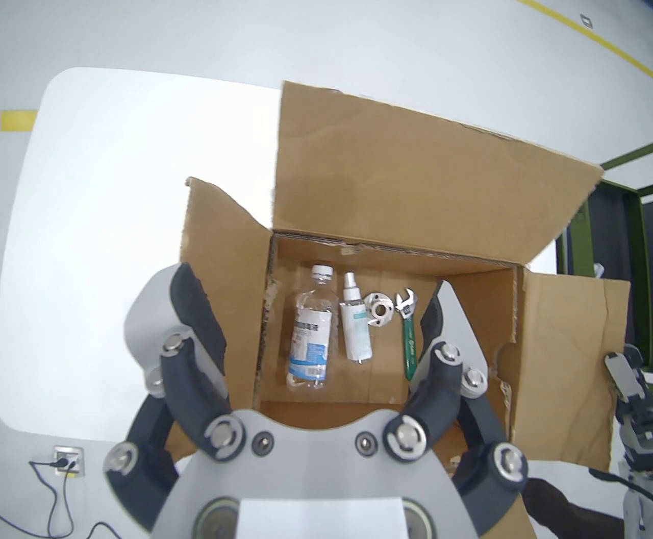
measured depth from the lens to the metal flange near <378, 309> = 16.1 inches
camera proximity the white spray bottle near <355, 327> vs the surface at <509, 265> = The surface at <509, 265>
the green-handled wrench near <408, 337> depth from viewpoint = 16.1 inches
